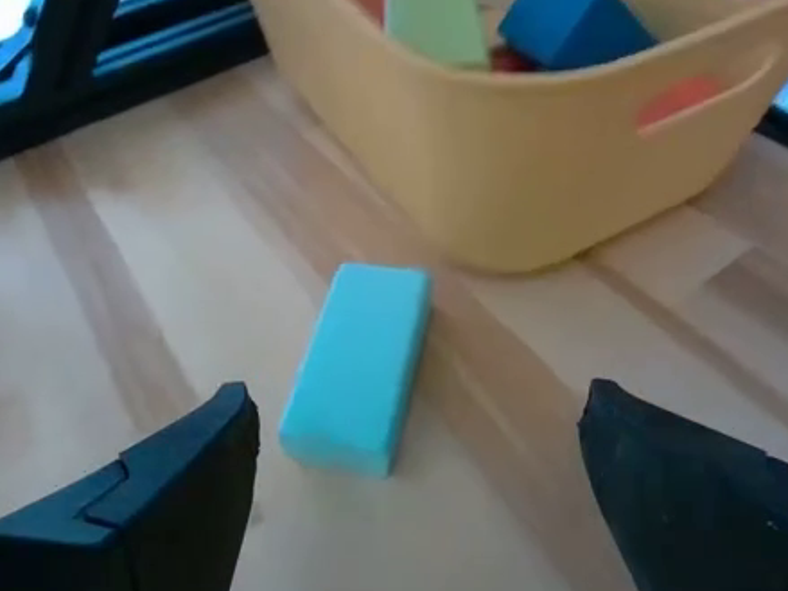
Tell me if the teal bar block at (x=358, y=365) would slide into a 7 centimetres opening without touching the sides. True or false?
True.
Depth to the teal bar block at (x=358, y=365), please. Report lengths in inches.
Approximately 6.1 inches.
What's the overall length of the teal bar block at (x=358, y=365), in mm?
That's around 60 millimetres.
